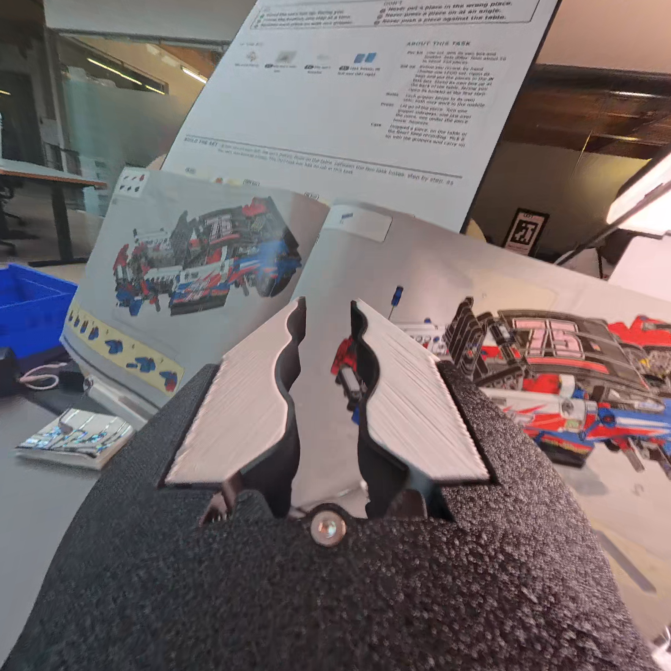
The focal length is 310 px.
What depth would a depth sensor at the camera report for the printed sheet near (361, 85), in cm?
around 24.3 centimeters
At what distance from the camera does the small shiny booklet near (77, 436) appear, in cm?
around 39.2 centimeters
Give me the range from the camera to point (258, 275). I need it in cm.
around 21.3 centimeters
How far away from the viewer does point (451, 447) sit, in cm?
around 7.0 centimeters
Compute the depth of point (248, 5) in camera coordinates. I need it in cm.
around 316.8 centimeters
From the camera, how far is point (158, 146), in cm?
around 429.1 centimeters
